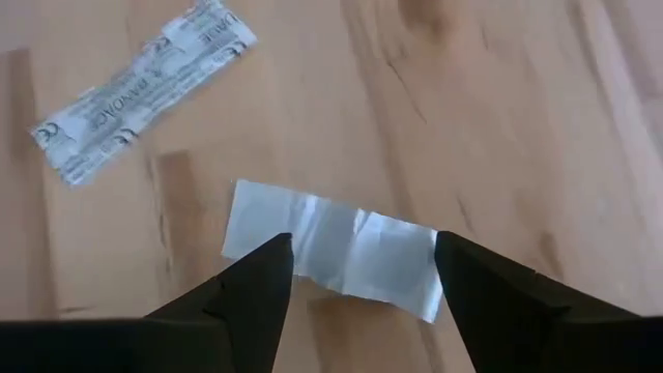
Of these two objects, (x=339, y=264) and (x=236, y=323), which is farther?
(x=339, y=264)

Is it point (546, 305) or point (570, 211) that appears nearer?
point (546, 305)

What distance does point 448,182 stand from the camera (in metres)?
0.12

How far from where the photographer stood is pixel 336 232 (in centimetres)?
11.5

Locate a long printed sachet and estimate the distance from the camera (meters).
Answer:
(140, 93), 0.128 meters

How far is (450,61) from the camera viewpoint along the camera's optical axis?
12.3 centimetres

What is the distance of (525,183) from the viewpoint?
11.6 centimetres

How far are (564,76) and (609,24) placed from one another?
26 millimetres

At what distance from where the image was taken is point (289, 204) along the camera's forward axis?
0.12 meters

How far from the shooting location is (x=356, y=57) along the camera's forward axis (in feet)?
0.41

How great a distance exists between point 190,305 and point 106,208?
0.09 metres

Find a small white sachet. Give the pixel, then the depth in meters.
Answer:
[332, 249], 0.115 meters

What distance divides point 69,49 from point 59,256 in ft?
0.27

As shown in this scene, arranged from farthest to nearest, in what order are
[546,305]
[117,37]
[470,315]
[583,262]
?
[117,37], [583,262], [470,315], [546,305]

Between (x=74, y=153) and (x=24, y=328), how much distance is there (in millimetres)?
117

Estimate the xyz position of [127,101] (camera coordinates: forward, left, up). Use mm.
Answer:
(128, 81, 33)

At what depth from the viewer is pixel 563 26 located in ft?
0.40

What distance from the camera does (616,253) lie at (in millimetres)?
111

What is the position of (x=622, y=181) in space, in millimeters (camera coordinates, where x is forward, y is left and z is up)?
(114, -97, 2)
